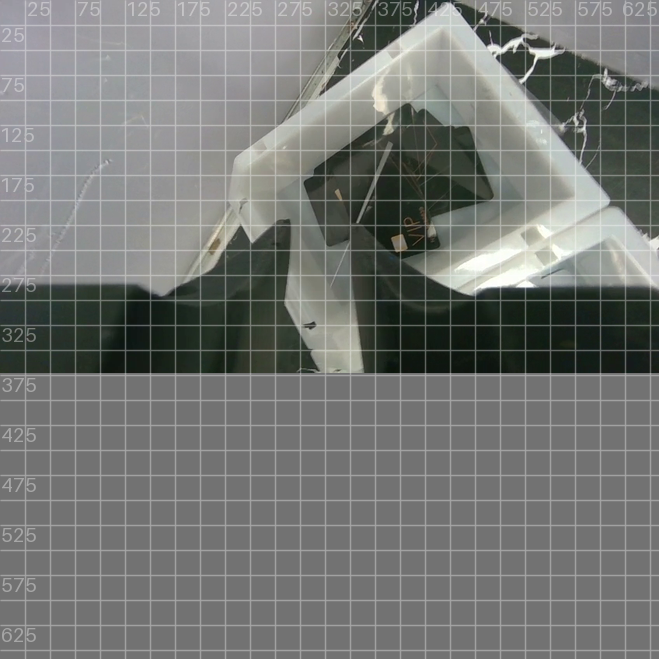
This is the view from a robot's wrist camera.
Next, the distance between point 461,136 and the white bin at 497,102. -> Looks like 6.2 cm.
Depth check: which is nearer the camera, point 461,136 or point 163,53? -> Going with point 163,53.
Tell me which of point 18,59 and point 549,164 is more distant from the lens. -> I think point 549,164.
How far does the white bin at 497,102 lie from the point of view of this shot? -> It's about 16.9 cm away.
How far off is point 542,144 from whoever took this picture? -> Somewhere near 15.7 cm.
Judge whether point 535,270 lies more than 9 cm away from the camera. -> Yep
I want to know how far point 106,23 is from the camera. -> That's 14.1 cm.
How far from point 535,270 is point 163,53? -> Around 20.6 cm.
